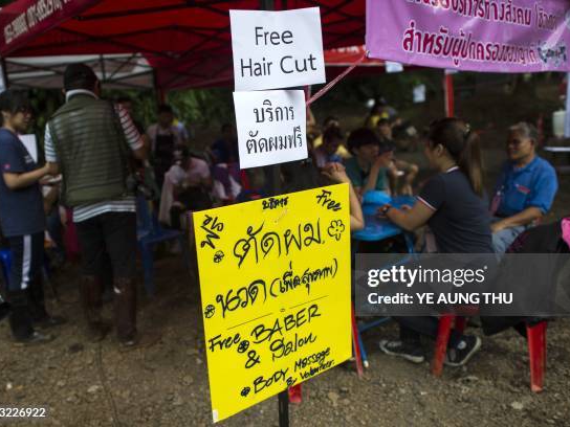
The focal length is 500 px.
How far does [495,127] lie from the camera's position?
608 inches

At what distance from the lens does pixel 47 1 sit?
8.74ft

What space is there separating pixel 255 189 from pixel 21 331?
1951mm

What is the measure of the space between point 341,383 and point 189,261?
225cm

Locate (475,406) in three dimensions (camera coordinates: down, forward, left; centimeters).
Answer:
(97, 247, -95)

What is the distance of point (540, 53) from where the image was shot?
300 centimetres

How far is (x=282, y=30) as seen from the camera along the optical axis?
166cm

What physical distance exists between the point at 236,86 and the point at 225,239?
50 centimetres

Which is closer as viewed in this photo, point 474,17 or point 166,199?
point 474,17

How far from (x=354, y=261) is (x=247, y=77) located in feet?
5.51

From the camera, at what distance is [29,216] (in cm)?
323

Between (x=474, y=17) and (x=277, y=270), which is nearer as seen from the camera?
(x=277, y=270)

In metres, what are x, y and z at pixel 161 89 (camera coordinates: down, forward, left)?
(-1.68, 6.75, 1.66)

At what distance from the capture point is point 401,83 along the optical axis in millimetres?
18146

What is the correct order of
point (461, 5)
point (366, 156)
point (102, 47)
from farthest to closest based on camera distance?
point (102, 47) > point (366, 156) > point (461, 5)

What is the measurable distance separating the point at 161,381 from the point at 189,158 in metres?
2.63

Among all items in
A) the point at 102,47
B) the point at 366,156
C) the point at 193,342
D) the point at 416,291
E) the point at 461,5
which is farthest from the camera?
the point at 102,47

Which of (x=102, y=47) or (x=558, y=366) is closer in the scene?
(x=558, y=366)

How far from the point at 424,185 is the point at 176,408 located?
5.77 ft

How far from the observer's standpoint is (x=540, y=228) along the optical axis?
104 inches

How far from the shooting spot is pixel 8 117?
316cm

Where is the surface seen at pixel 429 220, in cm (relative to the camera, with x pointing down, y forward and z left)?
(4, 274, -80)

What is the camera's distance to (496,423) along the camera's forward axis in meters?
2.33
